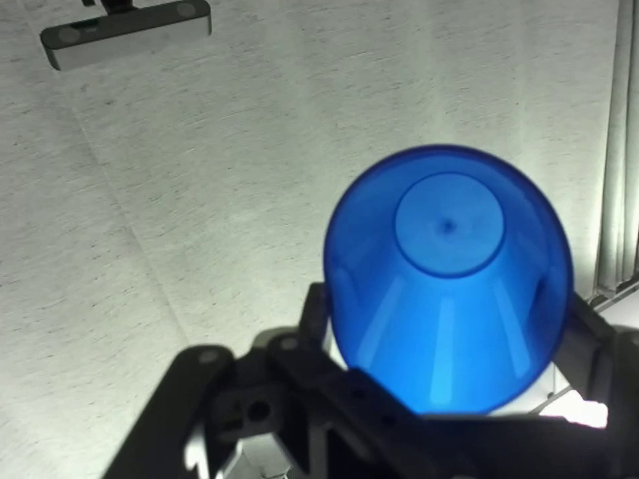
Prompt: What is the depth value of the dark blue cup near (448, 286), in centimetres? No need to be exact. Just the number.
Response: 16

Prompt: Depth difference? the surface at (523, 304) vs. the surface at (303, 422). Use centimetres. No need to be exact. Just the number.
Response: 4

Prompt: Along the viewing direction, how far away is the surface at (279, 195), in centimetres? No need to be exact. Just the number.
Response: 116

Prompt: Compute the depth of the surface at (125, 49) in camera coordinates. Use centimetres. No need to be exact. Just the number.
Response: 52

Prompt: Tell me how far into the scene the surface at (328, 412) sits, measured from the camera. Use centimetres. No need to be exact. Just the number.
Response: 9

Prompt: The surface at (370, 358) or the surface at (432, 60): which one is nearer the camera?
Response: surface at (370, 358)

